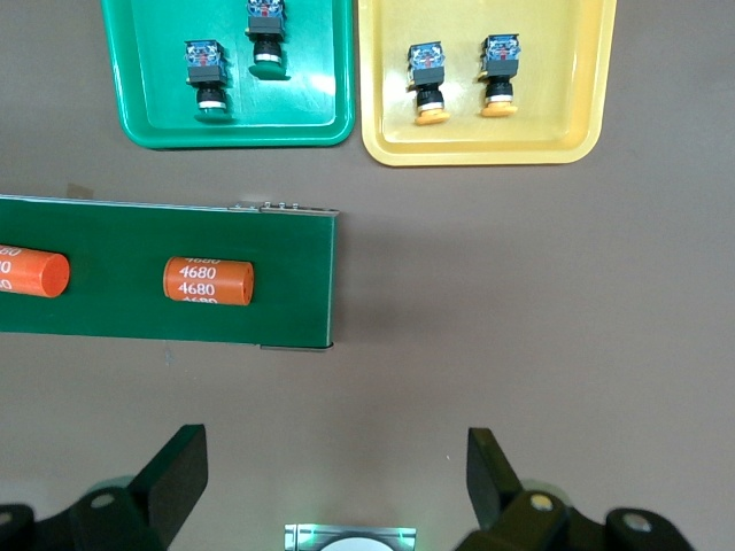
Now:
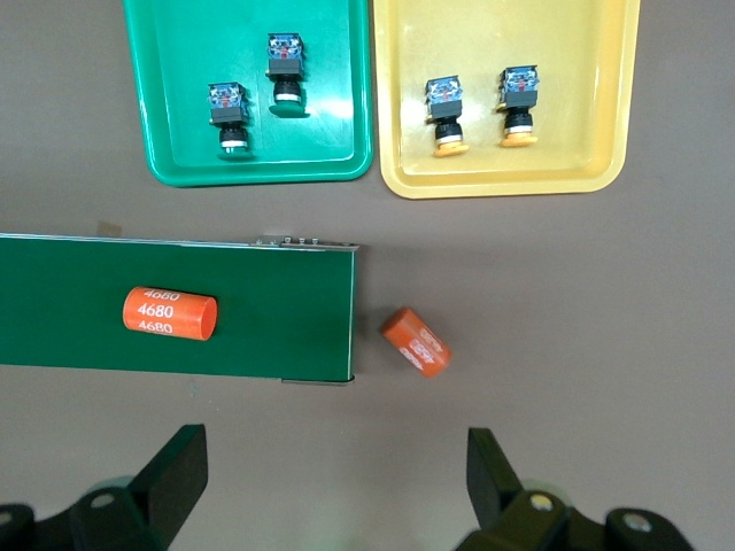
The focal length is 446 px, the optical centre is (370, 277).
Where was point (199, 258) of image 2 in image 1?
[175, 221]
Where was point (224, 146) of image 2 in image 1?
[202, 107]
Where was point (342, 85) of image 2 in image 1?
[324, 48]
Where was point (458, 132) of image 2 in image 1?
[440, 100]
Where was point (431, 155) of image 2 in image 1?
[412, 123]
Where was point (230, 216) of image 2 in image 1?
[207, 181]
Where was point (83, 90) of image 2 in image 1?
[48, 42]
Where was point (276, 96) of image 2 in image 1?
[256, 57]
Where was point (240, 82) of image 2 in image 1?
[218, 40]
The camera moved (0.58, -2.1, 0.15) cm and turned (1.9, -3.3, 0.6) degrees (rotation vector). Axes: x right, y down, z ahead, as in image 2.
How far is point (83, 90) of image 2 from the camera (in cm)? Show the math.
In image 1: (48, 42)
Lens distortion: small
Without the rotation = (48, 42) rotated by (-1.9, 3.3, -0.6) degrees = (88, 72)
Disparity in y = 72 - 90 = -18 px
Pixels from centre = 72 - 277 = -205 px
Depth = (focal length × move down - pixels from centre × move ahead) / disparity = (446 × (-2.1) - (-205) × 0.15) / (-18) = (-936.6 - (-30.75)) / (-18) = -905.85 / (-18) = 50.3 cm
